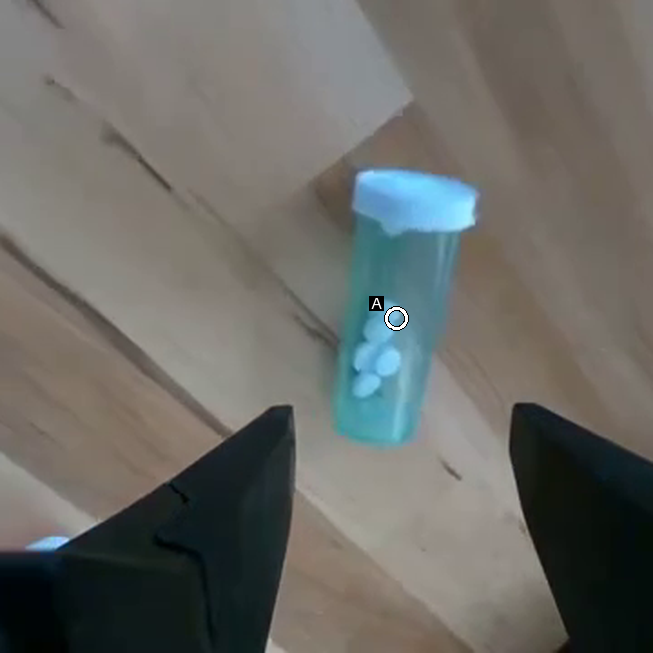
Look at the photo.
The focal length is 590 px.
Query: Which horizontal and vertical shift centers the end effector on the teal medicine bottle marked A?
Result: left 0.1 cm, then up 0.6 cm
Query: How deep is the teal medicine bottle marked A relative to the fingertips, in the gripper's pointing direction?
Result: 4.3 cm
